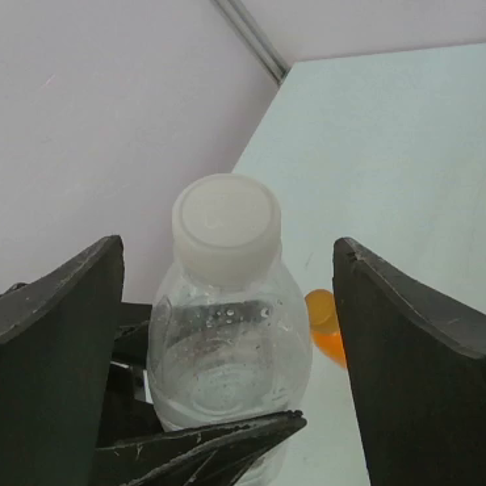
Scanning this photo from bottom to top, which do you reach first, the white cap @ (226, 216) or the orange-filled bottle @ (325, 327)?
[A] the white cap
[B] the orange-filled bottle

[B] the orange-filled bottle

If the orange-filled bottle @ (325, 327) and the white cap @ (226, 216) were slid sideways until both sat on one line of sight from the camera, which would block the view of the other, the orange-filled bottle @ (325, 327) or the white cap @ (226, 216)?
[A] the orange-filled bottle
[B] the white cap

[B] the white cap

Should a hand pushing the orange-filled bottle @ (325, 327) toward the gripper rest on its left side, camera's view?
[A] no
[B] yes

[A] no

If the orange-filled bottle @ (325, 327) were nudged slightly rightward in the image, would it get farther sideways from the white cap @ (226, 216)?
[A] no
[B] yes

[B] yes

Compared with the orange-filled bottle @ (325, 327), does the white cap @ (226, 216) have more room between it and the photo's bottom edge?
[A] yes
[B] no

[A] yes

